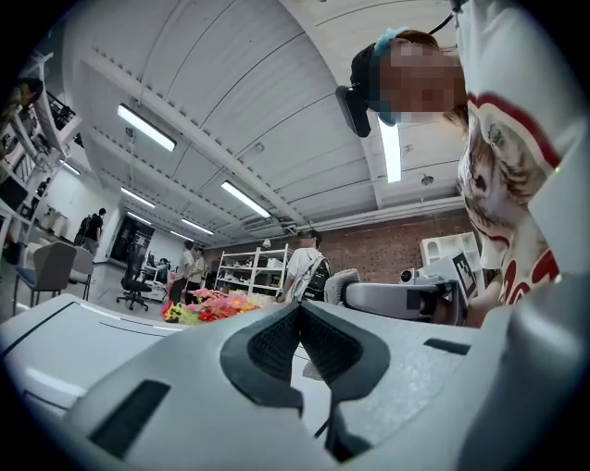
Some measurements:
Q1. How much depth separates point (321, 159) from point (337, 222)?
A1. Approximately 1.02m.

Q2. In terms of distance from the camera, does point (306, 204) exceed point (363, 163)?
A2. Yes.

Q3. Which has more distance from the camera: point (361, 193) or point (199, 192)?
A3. Point (199, 192).

